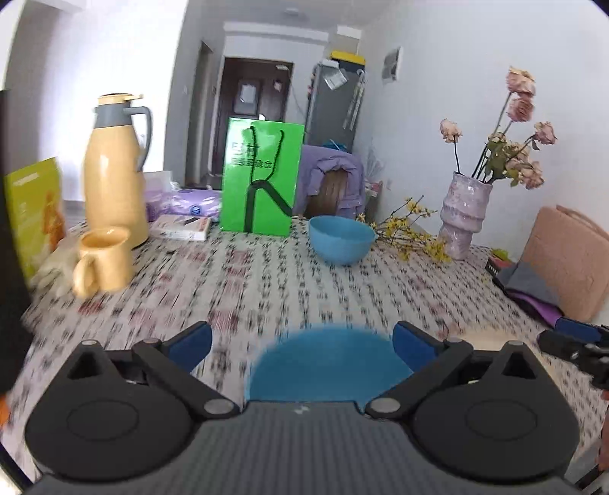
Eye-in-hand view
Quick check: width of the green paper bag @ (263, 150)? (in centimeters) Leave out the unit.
17.1
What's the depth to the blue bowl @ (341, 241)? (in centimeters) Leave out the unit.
53.8
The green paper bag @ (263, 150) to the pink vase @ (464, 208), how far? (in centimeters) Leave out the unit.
54.7
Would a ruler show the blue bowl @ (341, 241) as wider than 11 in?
no
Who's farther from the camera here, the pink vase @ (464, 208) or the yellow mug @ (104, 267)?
pink vase
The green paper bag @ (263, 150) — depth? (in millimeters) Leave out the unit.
609
